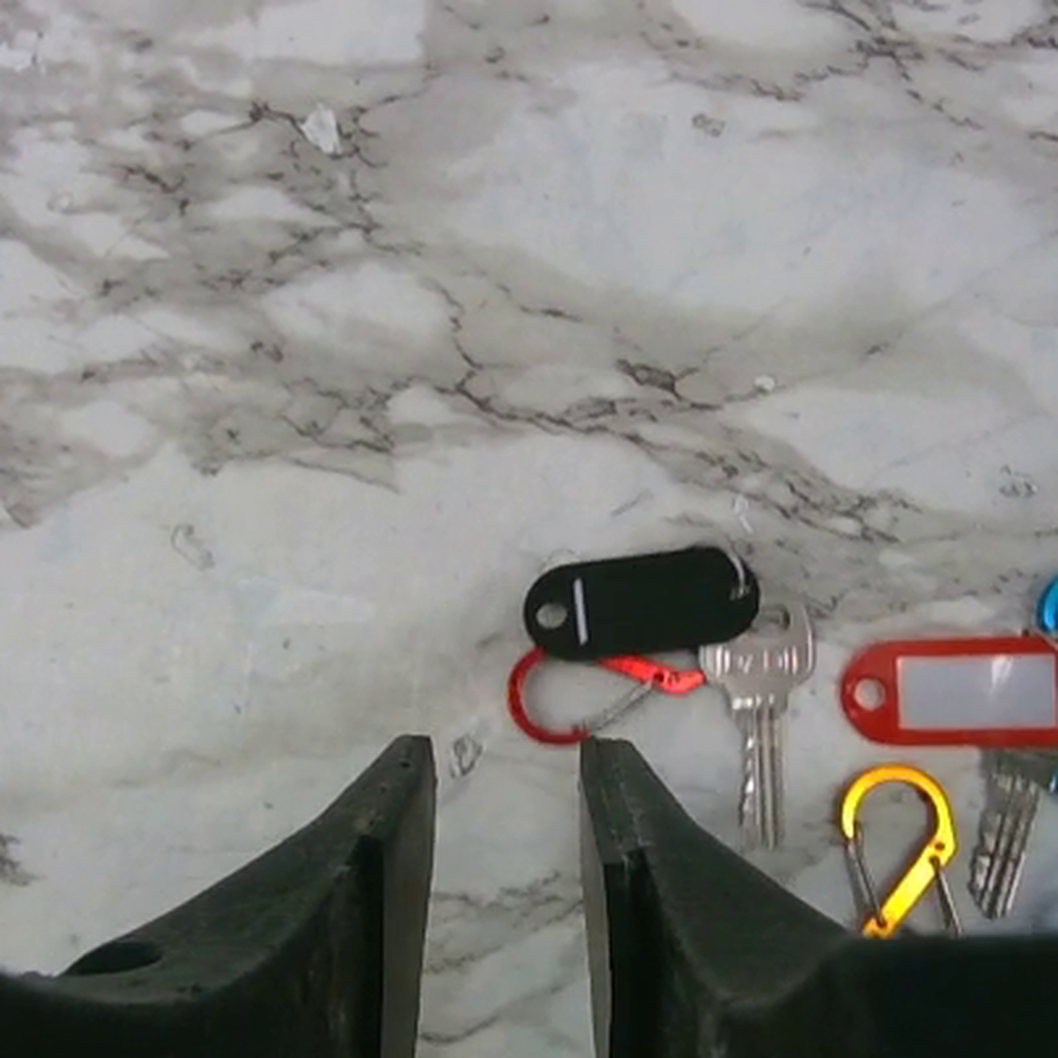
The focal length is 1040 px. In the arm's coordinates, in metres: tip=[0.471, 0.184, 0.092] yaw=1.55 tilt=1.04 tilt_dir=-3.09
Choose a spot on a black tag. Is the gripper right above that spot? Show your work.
Black tag: pixel (681, 599)
Spot straight below the gripper: (557, 769)
Offset right in the image: about 0.027 m
Offset up in the image: about 0.035 m
Image right, in the arm's axes = (cos(yaw), sin(yaw)) = (cos(1.55), sin(1.55)) = (0.021, 1.000)
Image up, in the arm's axes = (-sin(yaw), cos(yaw)) = (-1.000, 0.021)
Move = offset right * image right + offset up * image up = 0.027 * (0.021, 1.000) + 0.035 * (-1.000, 0.021) = (-0.034, 0.028) m
New position = tip + move = (0.471, 0.184) + (-0.034, 0.028) = (0.437, 0.212) m
Distance to move = sqrt((-0.034)^2 + 0.028^2) = 0.044 m
Lined up (within 0.02 m)? 0.044 >= 0.02, so no
